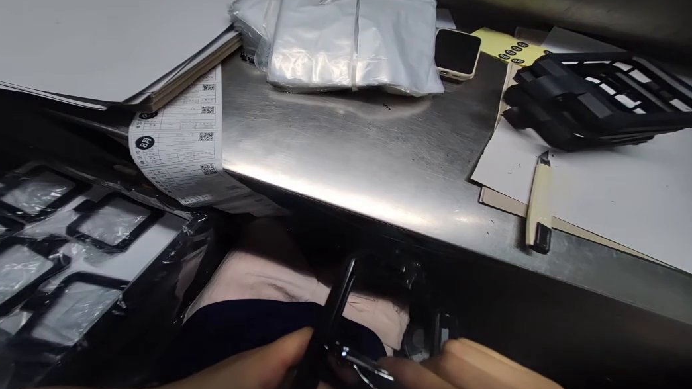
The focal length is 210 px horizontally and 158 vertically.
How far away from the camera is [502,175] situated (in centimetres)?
26.1

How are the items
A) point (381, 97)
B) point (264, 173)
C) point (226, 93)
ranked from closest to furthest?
1. point (264, 173)
2. point (226, 93)
3. point (381, 97)

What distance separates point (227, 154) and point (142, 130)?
0.311 ft

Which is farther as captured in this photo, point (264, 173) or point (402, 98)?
point (402, 98)

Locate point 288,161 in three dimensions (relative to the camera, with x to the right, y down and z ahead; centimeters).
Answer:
(-5.9, -4.6, 20.9)

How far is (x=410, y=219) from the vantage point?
0.708 ft

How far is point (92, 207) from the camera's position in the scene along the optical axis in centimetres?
35.1

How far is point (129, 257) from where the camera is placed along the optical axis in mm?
352

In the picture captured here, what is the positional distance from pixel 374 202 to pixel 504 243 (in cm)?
12.7

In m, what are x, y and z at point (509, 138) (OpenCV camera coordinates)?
(0.190, -0.090, 0.290)

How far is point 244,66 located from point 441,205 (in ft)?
1.099

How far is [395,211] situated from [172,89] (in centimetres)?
28.9

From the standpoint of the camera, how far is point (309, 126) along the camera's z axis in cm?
23.4

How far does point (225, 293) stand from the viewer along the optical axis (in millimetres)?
342

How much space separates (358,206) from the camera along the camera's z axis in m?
0.209

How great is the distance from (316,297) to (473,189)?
343 millimetres

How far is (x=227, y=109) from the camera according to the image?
218 mm

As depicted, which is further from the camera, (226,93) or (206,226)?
(206,226)

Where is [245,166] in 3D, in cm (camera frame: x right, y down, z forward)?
(-10.2, -3.8, 19.5)

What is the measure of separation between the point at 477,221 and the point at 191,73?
1.206 ft

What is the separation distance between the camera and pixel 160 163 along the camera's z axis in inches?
7.06

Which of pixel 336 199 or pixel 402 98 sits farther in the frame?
pixel 402 98

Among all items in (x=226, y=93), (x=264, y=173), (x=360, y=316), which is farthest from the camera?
(x=360, y=316)
